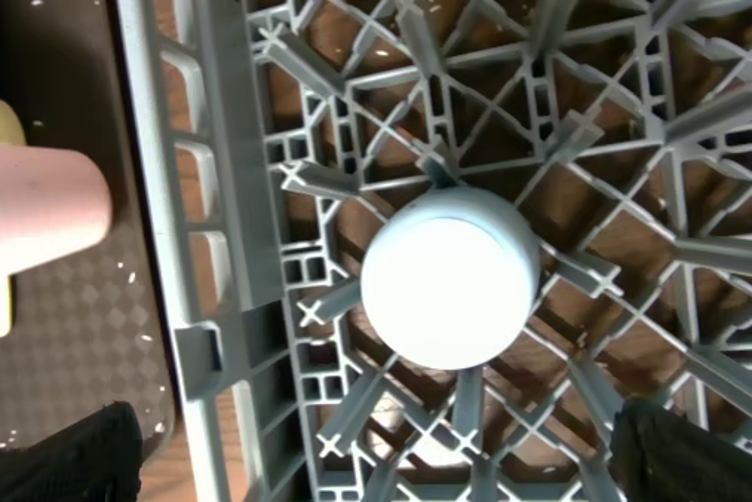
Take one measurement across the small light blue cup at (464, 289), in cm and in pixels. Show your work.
Actual size ≈ 5.6 cm
Edges: (392, 217), (513, 339)
Size in the image = √((513 - 392)² + (339 - 217)²) = 172 px
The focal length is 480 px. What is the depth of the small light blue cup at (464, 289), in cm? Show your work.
Depth = focal length · actual size / size in the image = 480 · 5.6 / 172 = 15.6 cm
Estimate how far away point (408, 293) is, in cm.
16.0
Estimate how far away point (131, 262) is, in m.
0.309
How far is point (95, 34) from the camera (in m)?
0.300
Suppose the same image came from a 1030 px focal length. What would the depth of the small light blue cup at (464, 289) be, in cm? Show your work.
Depth = focal length · actual size / size in the image = 1030 · 5.6 / 172 = 33.5 cm
